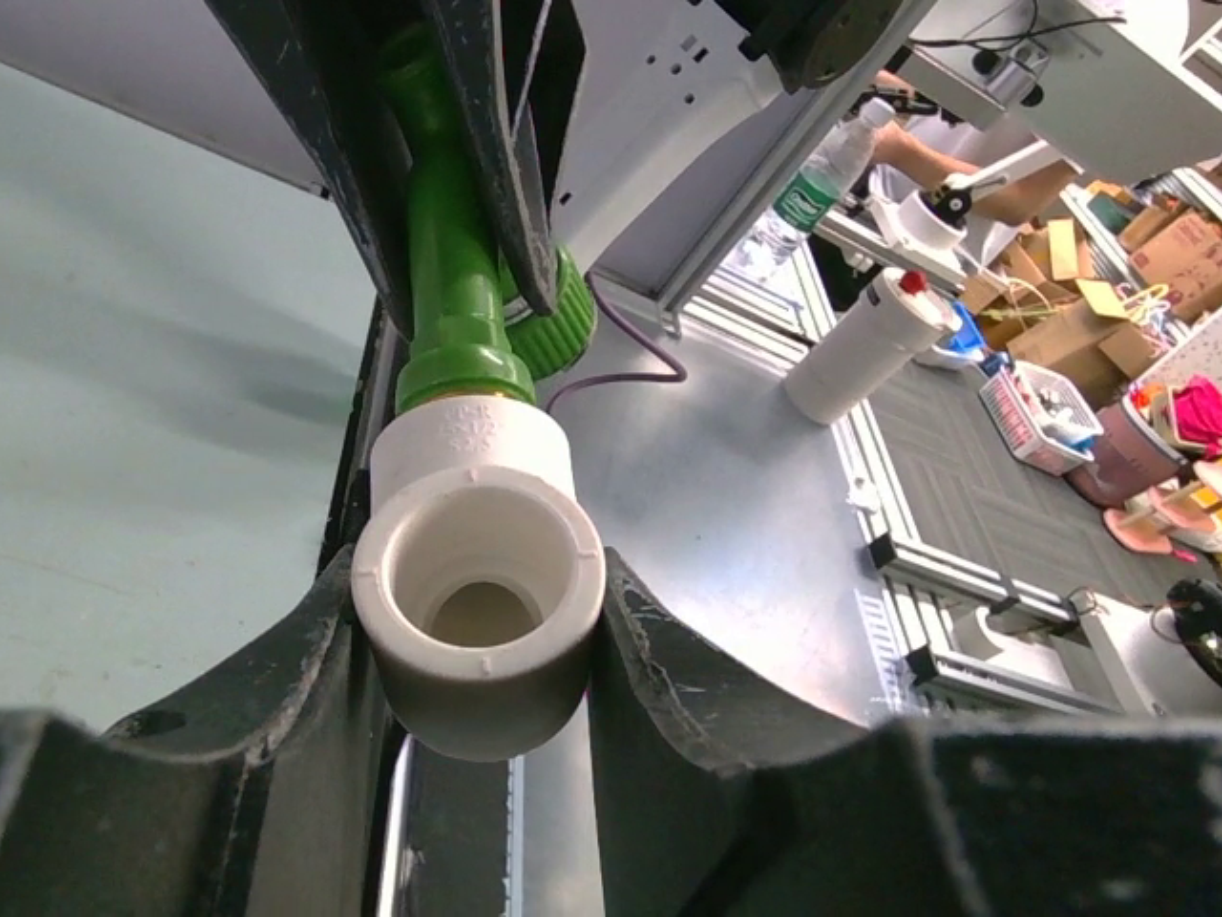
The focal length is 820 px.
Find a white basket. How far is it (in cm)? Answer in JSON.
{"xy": [1053, 457], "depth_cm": 327.7}
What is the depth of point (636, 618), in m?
0.10
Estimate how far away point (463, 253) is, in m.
0.17
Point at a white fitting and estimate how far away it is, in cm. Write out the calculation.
Pixel: (478, 562)
Edge pixels: (450, 755), (507, 400)
Size in pixels = √((507 - 450)² + (755 - 400)²) = 360 px
Actual size ≈ 5.7 cm
Depth = focal length × actual size / size in pixels = 820 × 5.7 / 360 = 13.0 cm
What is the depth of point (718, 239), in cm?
83.6
